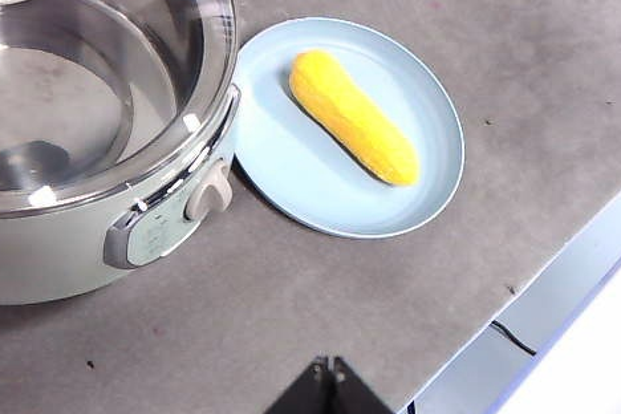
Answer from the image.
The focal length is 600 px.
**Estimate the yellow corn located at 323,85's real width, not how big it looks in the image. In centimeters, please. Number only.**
4.0

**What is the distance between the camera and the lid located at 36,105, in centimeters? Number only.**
38.6

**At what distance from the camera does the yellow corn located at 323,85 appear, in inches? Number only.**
18.3

